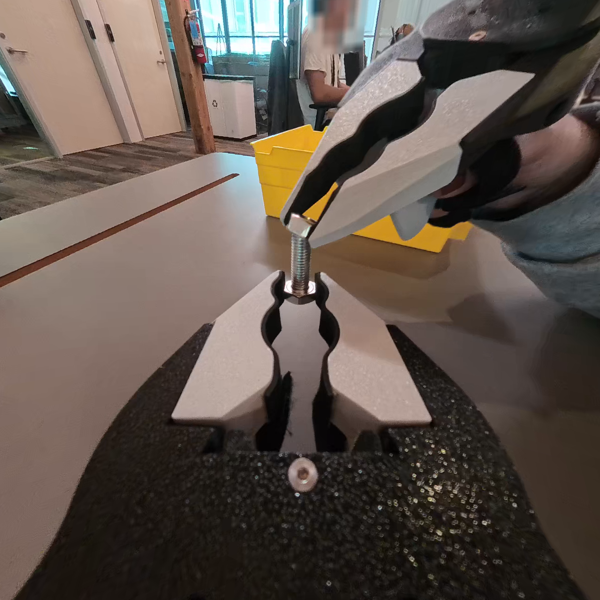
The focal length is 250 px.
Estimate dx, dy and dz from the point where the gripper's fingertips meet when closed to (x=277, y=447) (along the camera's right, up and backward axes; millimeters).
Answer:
(-14, -107, -4)

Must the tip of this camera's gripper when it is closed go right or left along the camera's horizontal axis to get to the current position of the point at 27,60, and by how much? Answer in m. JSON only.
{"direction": "left", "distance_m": 2.759}

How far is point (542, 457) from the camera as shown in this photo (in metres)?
0.157

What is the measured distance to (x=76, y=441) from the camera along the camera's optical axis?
0.155 m

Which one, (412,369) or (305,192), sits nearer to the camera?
(412,369)

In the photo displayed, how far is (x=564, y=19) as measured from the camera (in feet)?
0.313

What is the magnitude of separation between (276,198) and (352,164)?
0.274 meters

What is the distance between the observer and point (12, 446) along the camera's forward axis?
0.497 feet

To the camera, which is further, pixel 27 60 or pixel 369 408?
pixel 27 60

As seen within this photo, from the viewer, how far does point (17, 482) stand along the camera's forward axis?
139 mm

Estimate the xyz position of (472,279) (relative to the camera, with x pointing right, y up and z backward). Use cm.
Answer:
(20.4, 2.5, -29.8)

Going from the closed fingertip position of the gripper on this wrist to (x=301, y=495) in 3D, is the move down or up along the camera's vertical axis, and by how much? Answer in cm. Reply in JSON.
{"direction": "down", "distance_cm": 5.2}

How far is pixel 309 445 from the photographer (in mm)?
158

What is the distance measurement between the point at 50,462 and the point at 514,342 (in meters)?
0.352

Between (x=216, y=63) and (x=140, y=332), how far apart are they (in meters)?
6.140

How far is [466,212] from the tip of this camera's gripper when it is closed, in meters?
0.118

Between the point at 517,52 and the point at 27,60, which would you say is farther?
the point at 27,60

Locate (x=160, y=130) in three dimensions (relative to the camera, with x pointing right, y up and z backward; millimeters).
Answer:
(-2239, 2727, -4049)

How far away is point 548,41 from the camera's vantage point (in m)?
0.095

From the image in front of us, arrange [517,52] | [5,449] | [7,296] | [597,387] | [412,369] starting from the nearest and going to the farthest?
[412,369] → [517,52] → [5,449] → [597,387] → [7,296]

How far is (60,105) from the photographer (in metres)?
2.868

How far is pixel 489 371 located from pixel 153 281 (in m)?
0.330

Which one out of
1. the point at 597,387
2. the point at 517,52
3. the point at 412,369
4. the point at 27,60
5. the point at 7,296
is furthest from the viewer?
the point at 27,60

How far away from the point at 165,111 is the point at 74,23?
4.232 feet

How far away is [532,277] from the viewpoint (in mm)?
197

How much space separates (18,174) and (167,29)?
128.01 inches

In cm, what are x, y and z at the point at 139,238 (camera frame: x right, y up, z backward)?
(-21.9, 8.4, -34.3)
